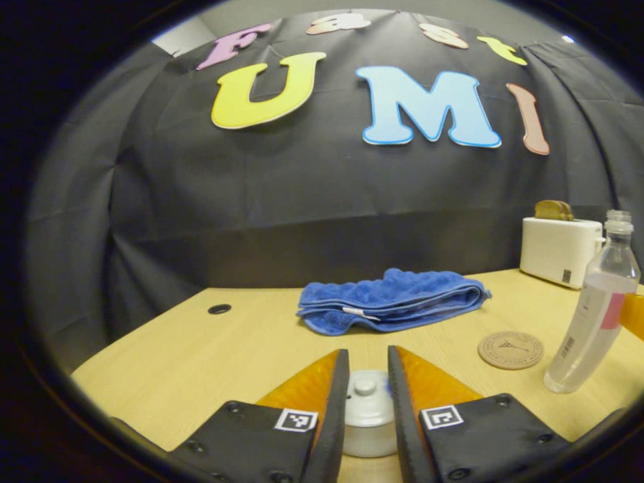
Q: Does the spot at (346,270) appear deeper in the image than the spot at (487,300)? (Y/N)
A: Y
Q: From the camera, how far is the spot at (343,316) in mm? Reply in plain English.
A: The depth is 341 millimetres.
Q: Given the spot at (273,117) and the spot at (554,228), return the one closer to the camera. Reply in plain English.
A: Closer: the spot at (554,228)
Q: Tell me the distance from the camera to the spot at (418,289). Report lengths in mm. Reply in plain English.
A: Close to 381 millimetres.
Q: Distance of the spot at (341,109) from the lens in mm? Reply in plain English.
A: Close to 481 millimetres.
